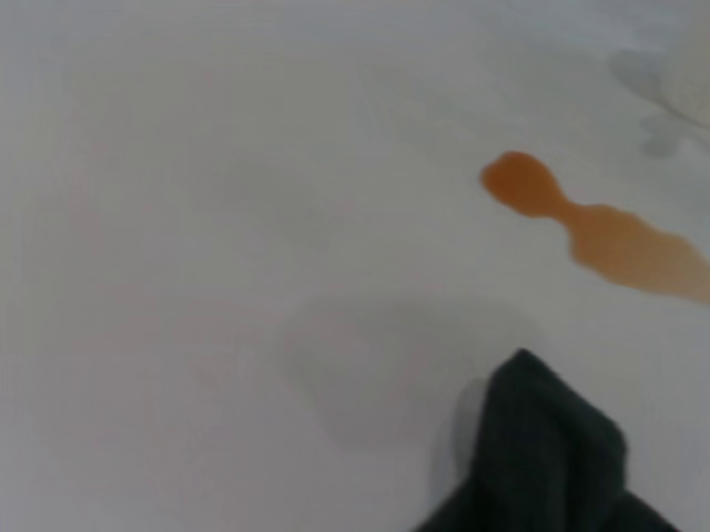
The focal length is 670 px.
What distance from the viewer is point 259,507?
20.2cm

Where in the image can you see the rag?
(544, 454)

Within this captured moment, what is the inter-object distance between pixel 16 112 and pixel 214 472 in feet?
0.622

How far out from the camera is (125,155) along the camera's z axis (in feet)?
0.962

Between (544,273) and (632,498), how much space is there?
0.334ft

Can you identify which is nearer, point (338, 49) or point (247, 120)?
point (247, 120)

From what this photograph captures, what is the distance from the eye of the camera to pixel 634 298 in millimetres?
296

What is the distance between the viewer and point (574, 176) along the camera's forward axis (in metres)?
0.349

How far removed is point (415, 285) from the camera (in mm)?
276

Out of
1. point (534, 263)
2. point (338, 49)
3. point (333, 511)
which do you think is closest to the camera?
point (333, 511)

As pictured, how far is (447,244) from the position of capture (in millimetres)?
297

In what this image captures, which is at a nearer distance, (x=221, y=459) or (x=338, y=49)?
(x=221, y=459)

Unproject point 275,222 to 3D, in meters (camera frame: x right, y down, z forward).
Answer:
(-0.030, -0.020, 0.284)

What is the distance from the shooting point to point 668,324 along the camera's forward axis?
0.290 metres

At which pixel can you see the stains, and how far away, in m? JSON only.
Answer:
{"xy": [599, 227], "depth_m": 0.325}

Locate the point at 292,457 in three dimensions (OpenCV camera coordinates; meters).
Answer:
(-0.018, 0.060, 0.215)

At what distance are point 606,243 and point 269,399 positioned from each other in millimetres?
182

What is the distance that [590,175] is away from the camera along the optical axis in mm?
353

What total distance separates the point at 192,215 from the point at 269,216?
31mm
